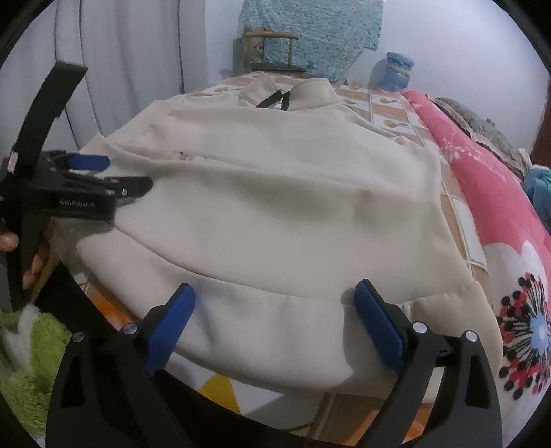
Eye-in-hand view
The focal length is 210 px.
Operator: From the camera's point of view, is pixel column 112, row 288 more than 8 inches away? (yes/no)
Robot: no
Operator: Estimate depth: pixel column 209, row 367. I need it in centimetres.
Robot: about 9.5 centimetres
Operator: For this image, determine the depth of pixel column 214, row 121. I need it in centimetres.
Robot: about 24.9 centimetres
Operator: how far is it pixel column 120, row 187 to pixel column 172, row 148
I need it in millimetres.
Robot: about 93 millimetres
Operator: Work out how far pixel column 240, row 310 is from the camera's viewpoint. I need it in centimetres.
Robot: about 11.0 centimetres
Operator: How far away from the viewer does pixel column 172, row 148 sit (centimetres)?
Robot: about 20.6 centimetres
